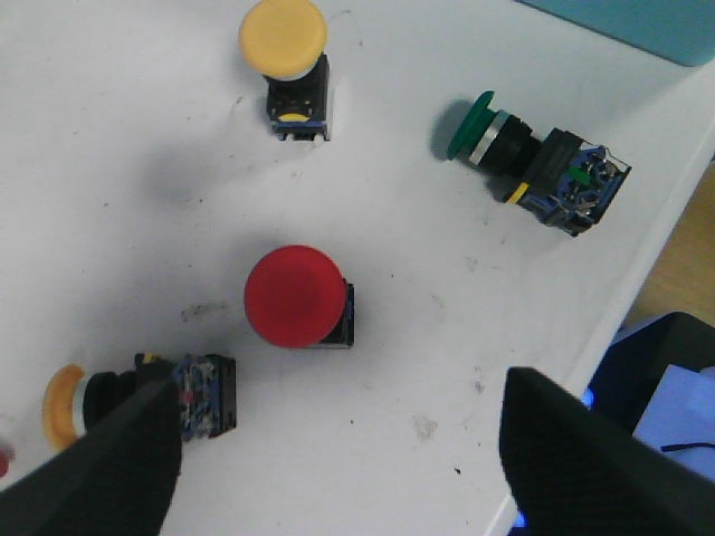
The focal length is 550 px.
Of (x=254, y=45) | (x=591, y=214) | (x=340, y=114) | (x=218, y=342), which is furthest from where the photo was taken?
(x=340, y=114)

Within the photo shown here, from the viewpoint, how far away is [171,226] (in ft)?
0.94

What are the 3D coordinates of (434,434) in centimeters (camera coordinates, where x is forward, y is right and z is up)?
(25.5, 3.5, -8.9)

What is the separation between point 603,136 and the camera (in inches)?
11.12

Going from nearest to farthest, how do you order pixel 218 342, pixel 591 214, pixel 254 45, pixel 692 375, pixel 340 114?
pixel 254 45
pixel 591 214
pixel 218 342
pixel 340 114
pixel 692 375

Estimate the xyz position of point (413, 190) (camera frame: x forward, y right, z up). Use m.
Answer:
(0.283, 0.029, 0.027)

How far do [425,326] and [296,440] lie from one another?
3.19 inches

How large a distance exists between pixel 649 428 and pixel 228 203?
647 millimetres

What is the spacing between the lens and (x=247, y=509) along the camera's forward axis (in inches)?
9.95

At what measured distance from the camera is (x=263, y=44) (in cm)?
22.7

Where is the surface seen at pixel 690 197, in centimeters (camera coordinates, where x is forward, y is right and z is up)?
(28.0, 16.9, 2.3)

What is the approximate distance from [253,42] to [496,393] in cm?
19.0

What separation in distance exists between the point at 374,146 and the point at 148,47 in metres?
0.14

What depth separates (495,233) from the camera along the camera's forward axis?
0.901ft

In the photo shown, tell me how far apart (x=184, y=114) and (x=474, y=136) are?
6.24 inches

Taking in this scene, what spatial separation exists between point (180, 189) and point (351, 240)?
9.6 cm

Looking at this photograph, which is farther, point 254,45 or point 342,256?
point 342,256

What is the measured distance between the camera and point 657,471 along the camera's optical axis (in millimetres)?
70

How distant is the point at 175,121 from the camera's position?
30.3 cm

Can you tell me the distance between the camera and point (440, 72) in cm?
29.9

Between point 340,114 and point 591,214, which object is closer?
point 591,214

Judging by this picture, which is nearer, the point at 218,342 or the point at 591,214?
the point at 591,214

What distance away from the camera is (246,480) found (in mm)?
256
